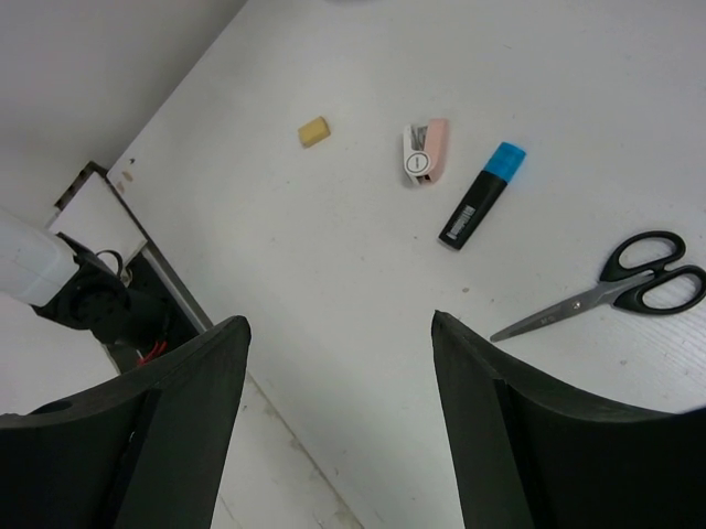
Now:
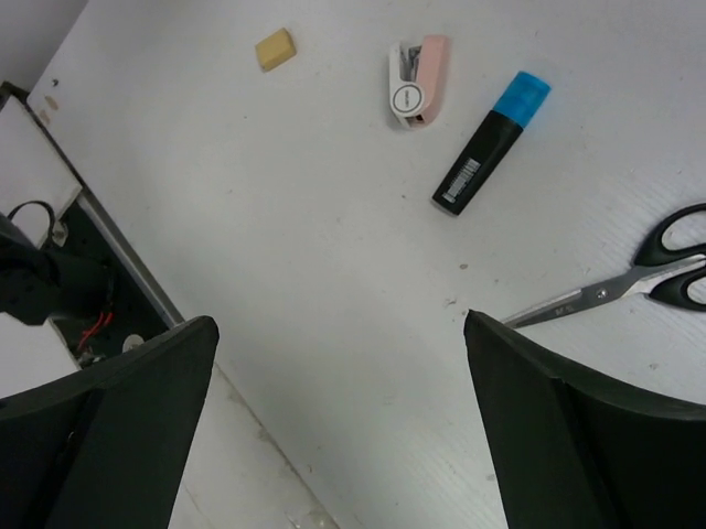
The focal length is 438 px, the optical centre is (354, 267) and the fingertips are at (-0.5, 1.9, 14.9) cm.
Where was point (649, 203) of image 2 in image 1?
[607, 234]
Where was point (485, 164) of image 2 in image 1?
[479, 209]
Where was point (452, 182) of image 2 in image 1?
[454, 224]
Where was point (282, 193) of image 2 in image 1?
[316, 239]
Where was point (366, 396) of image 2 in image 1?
[386, 402]
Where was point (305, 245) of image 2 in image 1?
[333, 279]
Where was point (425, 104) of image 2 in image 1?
[431, 166]
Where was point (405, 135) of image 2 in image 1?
[416, 191]
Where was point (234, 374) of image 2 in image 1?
[270, 390]
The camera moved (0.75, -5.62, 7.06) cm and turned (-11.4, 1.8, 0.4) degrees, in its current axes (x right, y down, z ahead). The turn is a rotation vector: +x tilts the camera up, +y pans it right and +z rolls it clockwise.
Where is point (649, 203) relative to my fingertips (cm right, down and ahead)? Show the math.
In image 1: (607, 234)
Lens distortion: small
Corrected for the turn = (607, 234) rotated by (11.4, -1.8, -0.4) degrees = (597, 143)
Shift in y = 143 − 203 = -60 px
Pixels from centre = 143 − 267 = -124 px
Depth = (focal length × move down − pixels from centre × move ahead) ÷ shift = (438 × (-5.62) − (-124) × 7.06) ÷ (-60) = (-2461.56 − (-875.44)) ÷ (-60) = -1586.12 ÷ (-60) = 26.4 cm
Right of the camera ≈ 18.0 cm
Down from the camera ≈ -3.9 cm
Offset = (right, down, depth) − fingertips = (18.0, -3.9, 26.4) − (-0.5, 1.9, 14.9) = (18.5, -5.8, 11.5) cm
Between the fingers? no
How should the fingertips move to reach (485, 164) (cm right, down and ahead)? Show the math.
In image 1: (479, 209)
Lens distortion: small
Corrected for the turn = (479, 209) rotated by (11.4, -1.8, -0.4) degrees = (469, 117)
Shift in y = 117 − 164 = -47 px
Pixels from centre = 117 − 267 = -150 px
Depth = (focal length × move down − pixels from centre × move ahead) ÷ shift = (438 × (-5.62) − (-150) × 7.06) ÷ (-47) = (-2461.56 − (-1059)) ÷ (-47) = -1402.56 ÷ (-47) = 29.8 cm
Right of the camera = (x − centre x) × depth ÷ focal length = (485 − 354) × 29.8 ÷ 438 = 8.9 cm
Down from the camera = (y − centre y) × depth ÷ focal length = (164 − 267) × 29.8 ÷ 438 = -7.0 cm
Offset = (right, down, depth) − fingertips = (8.9, -7.0, 29.8) − (-0.5, 1.9, 14.9) = (9.4, -8.9, 14.9) cm
Between the fingers? no
